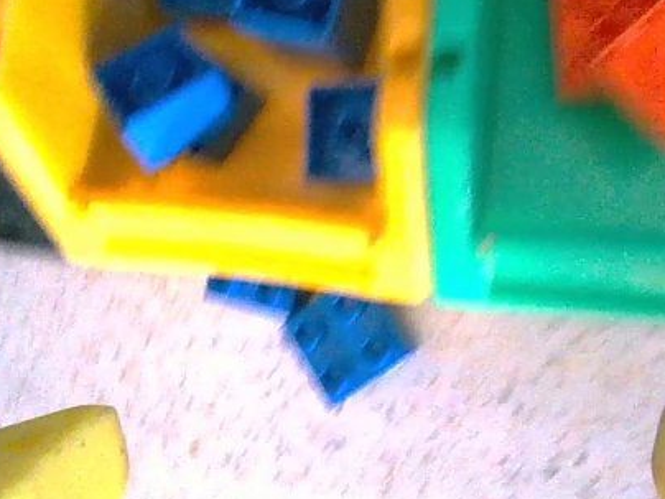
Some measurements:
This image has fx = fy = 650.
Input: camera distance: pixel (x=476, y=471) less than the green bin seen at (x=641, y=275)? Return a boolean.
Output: False
